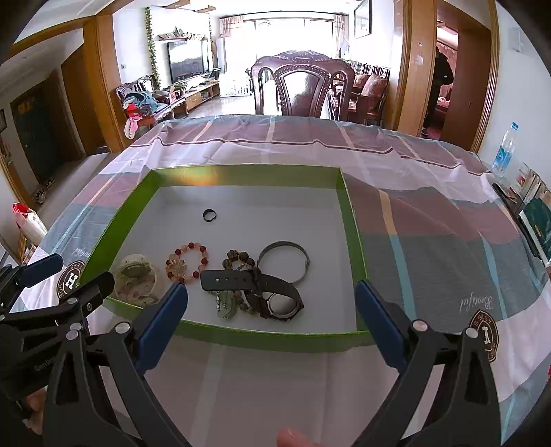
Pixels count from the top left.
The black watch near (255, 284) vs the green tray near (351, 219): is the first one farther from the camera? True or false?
false

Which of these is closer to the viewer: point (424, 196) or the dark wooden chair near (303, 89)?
point (424, 196)

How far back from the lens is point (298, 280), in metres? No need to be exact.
about 0.23 m

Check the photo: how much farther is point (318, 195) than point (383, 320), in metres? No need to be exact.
about 0.22 m

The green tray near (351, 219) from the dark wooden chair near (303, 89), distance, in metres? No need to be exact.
about 0.82 m

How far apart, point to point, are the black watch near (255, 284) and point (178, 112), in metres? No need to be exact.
about 3.88 m

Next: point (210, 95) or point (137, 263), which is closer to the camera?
point (137, 263)

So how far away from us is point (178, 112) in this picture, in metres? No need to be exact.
about 3.06 m

